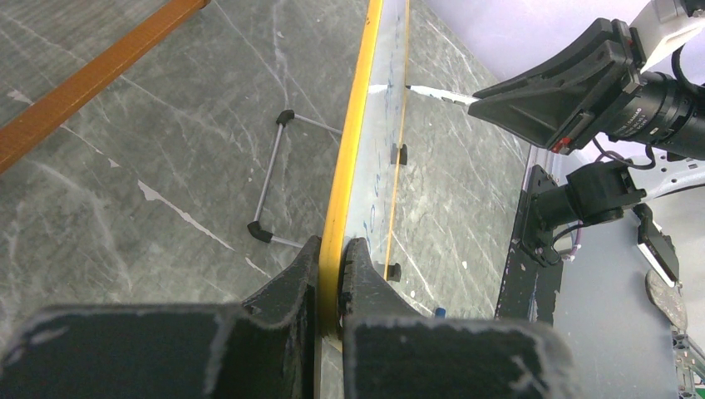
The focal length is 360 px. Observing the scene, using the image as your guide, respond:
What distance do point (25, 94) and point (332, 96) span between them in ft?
0.978

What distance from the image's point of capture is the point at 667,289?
81.1cm

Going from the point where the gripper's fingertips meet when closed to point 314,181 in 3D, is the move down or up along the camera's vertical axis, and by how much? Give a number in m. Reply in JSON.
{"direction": "up", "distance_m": 0.040}

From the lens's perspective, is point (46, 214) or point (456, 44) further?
point (456, 44)

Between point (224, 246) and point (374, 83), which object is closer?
point (374, 83)

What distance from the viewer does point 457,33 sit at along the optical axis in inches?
29.23

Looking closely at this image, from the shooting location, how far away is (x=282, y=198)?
0.371 meters

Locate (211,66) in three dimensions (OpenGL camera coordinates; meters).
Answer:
(-0.148, 0.144, -0.378)

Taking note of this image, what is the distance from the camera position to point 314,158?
16.13 inches

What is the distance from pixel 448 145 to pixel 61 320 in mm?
562

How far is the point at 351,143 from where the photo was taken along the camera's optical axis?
0.420 feet

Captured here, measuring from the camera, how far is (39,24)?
30.0 centimetres

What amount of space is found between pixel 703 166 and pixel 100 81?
685mm

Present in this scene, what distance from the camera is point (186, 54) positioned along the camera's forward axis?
366 mm

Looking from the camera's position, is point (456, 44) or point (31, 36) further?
point (456, 44)

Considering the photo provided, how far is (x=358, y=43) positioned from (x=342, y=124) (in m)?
0.154

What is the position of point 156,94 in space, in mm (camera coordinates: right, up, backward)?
(-183, 101, -335)

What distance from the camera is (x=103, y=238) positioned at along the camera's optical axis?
10.87 inches

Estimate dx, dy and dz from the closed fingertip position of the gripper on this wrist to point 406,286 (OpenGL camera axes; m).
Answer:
(0.070, -0.082, -0.271)

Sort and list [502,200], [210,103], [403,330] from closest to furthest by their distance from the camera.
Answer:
[403,330] → [210,103] → [502,200]

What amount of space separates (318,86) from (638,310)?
76.7cm

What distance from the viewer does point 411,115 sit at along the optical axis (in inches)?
20.98

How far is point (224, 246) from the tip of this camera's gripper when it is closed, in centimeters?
20.7

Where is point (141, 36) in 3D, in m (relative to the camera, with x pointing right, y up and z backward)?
(-0.200, 0.158, -0.339)

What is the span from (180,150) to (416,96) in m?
0.363

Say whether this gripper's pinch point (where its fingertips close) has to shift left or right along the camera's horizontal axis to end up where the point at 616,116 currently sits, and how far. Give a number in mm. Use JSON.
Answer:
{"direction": "right", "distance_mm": 226}

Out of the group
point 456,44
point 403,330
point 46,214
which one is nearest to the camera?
point 403,330
